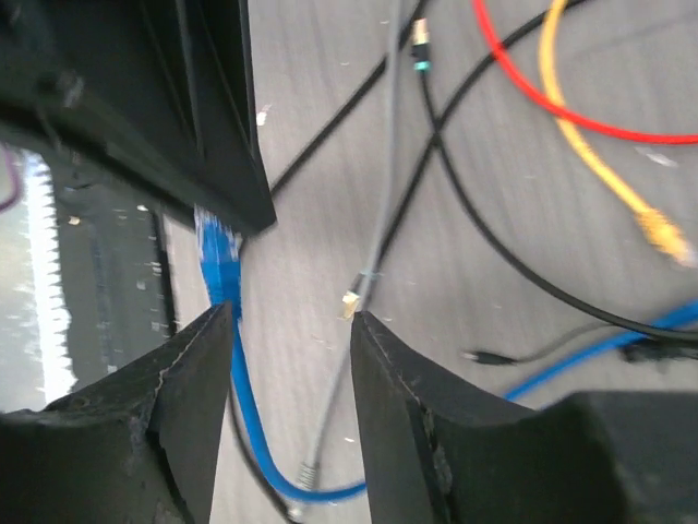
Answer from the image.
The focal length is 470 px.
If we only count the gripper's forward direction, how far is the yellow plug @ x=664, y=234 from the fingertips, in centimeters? 12.6 centimeters
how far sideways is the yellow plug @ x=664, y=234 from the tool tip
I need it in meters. right by 0.242 meters
